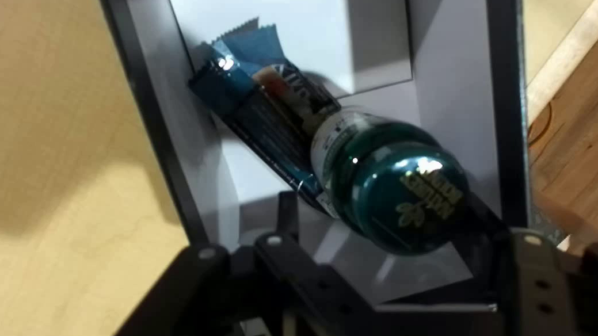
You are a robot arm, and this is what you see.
Looking through the camera, the bottle located at <411, 191> is about 0.144 meters away.
In this image, the depth of the point at <58, 229> is roughly 0.252 meters.
The straight-line distance between the point at <560, 126> and the bottle located at <411, 191> is 1.162 meters.
